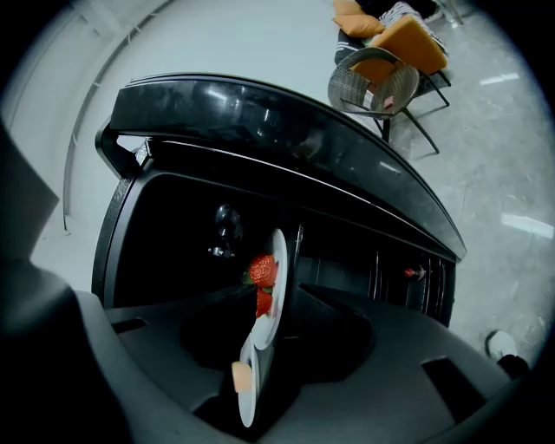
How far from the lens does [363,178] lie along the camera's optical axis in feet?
0.284

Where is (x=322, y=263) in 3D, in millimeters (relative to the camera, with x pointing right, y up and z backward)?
(159, -148, -440)

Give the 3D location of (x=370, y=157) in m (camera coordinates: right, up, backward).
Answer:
(0.065, 0.045, -0.075)

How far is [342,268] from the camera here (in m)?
0.458

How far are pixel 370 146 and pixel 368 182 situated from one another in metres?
0.029

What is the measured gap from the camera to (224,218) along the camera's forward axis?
135 mm

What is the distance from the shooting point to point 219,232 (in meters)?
0.135

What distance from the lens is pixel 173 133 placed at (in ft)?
0.256

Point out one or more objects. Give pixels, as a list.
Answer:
- white plate (278, 252)

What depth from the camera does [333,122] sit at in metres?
0.063

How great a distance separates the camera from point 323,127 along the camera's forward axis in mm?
66

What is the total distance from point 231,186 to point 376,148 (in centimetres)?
10.9

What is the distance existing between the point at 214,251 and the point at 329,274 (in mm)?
429

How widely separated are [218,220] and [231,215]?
16 mm

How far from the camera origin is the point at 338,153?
3.00 inches
